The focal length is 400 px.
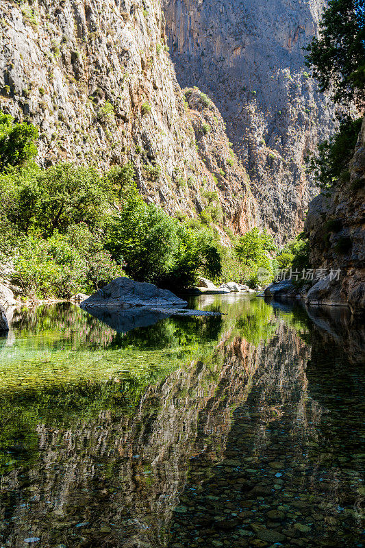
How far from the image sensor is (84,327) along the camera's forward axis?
1409 centimetres

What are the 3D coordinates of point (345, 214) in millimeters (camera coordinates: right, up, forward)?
(10057, 3655, 24766)

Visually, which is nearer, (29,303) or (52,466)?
(52,466)

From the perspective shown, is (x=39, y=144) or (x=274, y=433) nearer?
(x=274, y=433)

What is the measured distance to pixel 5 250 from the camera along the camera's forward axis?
80.1 feet

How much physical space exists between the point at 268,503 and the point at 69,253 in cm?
2612

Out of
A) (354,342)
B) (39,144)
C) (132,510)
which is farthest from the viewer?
(39,144)

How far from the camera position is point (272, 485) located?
3389 mm

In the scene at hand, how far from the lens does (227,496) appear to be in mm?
3225

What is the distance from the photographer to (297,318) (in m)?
19.0

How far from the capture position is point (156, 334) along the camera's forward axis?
12.7 m

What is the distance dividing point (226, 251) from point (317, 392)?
2607 inches

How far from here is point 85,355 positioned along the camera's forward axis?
29.3 feet

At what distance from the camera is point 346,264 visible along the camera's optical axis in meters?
24.0

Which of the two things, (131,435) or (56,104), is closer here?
(131,435)

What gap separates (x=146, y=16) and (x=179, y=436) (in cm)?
8635

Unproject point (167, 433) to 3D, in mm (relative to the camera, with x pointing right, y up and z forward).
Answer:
(-170, -1796, 4527)

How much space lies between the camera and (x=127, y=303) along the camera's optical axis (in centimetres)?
2603

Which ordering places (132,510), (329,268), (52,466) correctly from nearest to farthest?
1. (132,510)
2. (52,466)
3. (329,268)

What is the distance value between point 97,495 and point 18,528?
0.62 meters

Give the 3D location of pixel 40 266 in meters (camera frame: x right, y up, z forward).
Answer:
(-8.56, 0.43, 24.11)

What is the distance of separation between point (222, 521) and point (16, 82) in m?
51.0

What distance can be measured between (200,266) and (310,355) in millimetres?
40005
